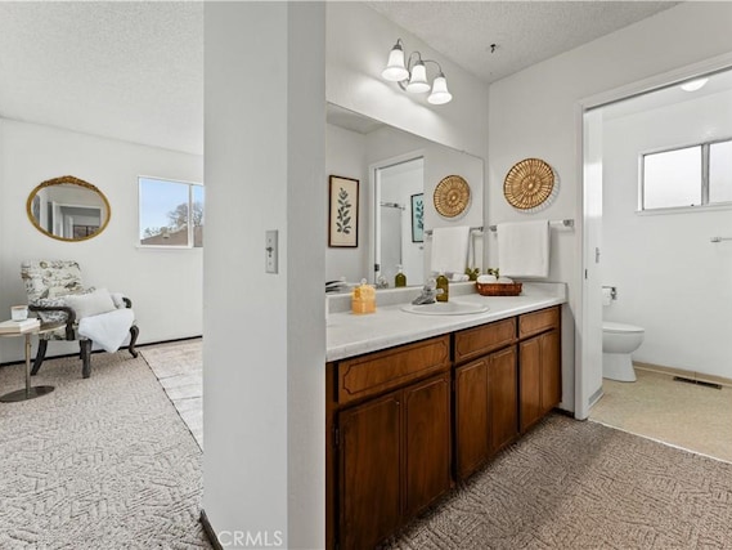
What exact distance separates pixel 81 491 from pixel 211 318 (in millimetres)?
1180

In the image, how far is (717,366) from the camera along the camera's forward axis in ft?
10.4

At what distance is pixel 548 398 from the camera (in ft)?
7.93

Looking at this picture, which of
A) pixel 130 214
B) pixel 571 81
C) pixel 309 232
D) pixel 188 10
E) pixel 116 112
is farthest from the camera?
pixel 130 214

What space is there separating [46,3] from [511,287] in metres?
3.29

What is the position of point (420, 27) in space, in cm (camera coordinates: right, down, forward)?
(33, -153, 227)

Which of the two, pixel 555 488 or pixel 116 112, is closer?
pixel 555 488

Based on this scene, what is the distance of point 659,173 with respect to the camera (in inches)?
139

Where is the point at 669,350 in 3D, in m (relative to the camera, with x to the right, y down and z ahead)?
(2.84, 0.71, 3.43)

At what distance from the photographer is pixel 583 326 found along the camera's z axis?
8.26ft

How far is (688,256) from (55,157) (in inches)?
251

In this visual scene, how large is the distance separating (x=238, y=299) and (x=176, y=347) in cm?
393

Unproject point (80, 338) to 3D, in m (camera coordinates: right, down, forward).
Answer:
(-2.57, 0.57, 3.30)

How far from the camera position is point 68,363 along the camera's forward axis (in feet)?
12.4

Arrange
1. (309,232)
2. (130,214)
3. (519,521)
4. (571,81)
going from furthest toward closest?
(130,214) > (571,81) > (519,521) > (309,232)

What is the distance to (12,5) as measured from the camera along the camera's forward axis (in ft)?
6.68

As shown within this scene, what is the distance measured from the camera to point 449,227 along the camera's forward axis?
274cm

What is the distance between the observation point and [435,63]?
2509mm

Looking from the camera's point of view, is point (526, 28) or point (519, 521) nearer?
point (519, 521)

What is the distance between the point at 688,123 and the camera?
10.9 feet

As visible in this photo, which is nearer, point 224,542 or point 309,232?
point 309,232

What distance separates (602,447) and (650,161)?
2.93 m

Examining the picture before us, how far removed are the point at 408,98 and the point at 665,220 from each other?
112 inches
